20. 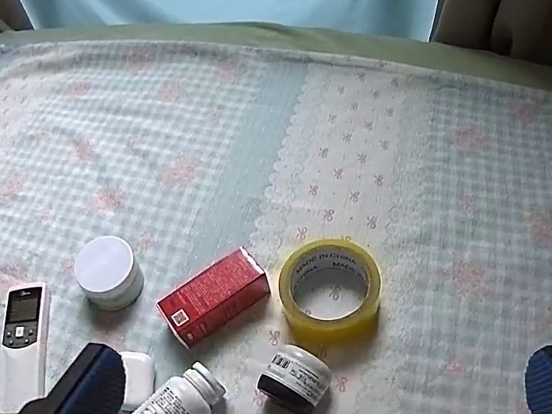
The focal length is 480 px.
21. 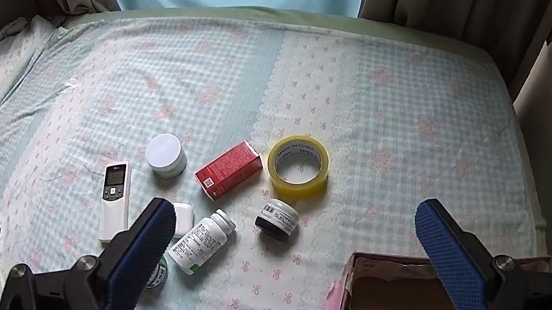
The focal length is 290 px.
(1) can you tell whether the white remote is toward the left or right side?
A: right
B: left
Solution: B
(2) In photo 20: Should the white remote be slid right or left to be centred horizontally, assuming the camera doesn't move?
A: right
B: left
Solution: A
